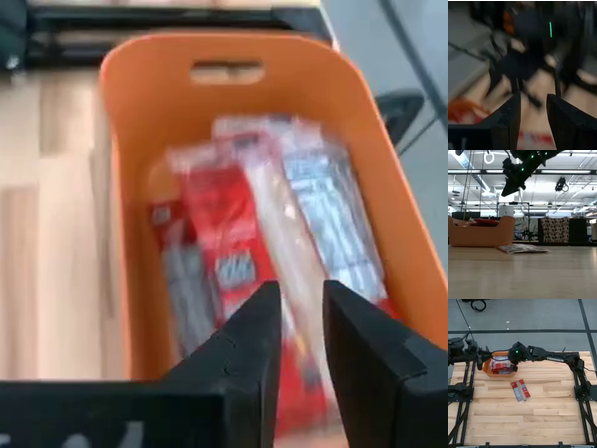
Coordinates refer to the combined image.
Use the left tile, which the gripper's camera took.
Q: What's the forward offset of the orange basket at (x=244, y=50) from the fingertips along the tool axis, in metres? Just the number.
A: 0.244
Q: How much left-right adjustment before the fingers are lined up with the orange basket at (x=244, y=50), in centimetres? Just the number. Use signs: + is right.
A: -2.8
